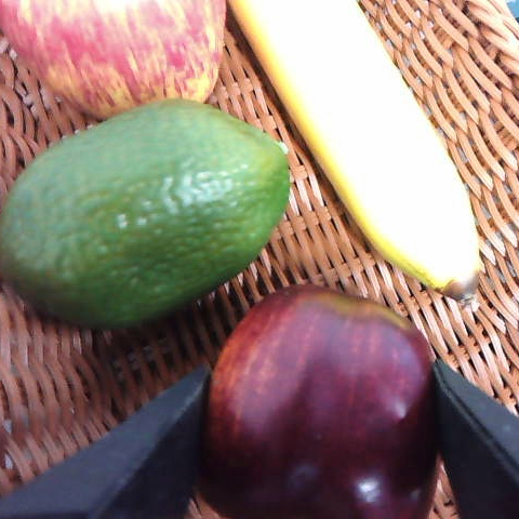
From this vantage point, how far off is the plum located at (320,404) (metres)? 0.096 metres.
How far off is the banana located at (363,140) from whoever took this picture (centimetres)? 15.4 centimetres.
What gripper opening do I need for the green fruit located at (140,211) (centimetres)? 5.5 centimetres.
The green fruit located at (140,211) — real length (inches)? 3.3 inches.
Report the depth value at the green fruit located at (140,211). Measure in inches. 5.0 inches.
